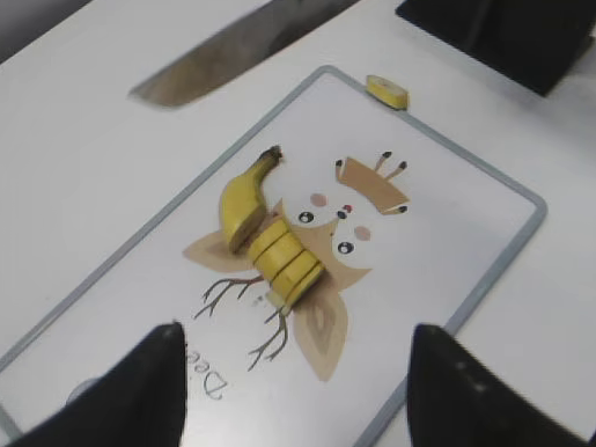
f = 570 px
Which one's nearer, point (16, 429) or point (500, 52)? Tell me briefly.

That would be point (16, 429).

What depth does the camera see point (470, 58) at? [cm] Tell me briefly.

I'd say 49.1 centimetres.

Distance of point (344, 64) from the lens? [cm] Tell me briefly.

It's 49.1 centimetres away.

Point (272, 61) or point (215, 378): which one is nearer the camera? Tell me briefly.

Point (215, 378) is nearer the lens.

Camera-to-point (545, 34) range? [cm] Tell me briefly.

The depth is 43.5 centimetres.

Report the point-to-point distance between point (215, 378) and point (344, 64). [cm] Tell me briefly.

Roughly 28.2 centimetres in a straight line.

